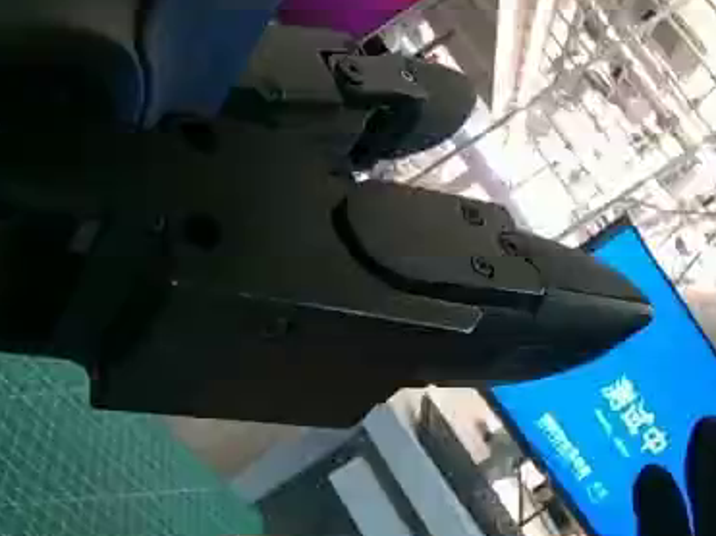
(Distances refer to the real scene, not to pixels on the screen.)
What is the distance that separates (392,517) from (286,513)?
16.8 centimetres

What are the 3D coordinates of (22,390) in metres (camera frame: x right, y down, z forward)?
(-0.174, 0.063, 0.398)

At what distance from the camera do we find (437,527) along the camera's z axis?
43.54 inches

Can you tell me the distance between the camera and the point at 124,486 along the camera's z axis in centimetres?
43.6

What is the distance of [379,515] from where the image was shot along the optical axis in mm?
1124

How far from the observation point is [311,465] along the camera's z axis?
1175 mm

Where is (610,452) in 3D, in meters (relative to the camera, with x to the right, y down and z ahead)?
(0.407, 0.295, 1.246)

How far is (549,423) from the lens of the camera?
4.060 feet

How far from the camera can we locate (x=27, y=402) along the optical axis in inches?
15.62

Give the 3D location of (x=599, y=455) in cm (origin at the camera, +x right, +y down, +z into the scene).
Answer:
(38.9, 30.1, 124.7)

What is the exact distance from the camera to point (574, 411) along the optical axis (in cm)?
123.6

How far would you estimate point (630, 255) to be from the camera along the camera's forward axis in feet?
3.920

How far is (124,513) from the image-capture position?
0.421 m
